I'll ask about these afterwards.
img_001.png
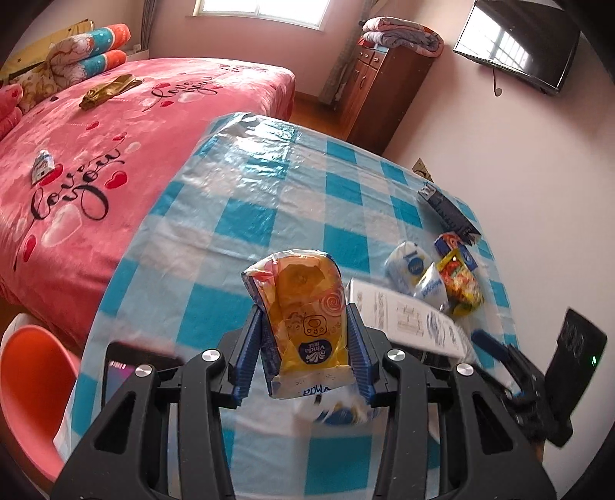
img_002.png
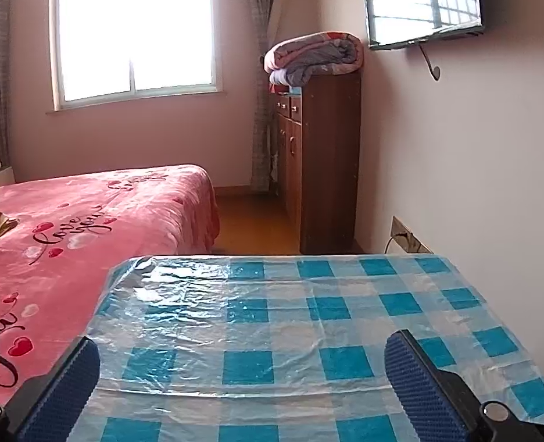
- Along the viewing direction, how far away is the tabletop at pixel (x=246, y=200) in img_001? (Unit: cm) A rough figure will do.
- Around 26cm.
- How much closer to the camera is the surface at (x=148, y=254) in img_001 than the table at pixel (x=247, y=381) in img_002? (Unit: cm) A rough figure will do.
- 18cm.
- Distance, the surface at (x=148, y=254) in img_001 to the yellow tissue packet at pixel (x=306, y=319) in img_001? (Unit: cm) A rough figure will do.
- Around 16cm.
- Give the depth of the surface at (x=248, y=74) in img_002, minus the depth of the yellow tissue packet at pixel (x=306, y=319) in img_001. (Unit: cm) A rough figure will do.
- 252cm.
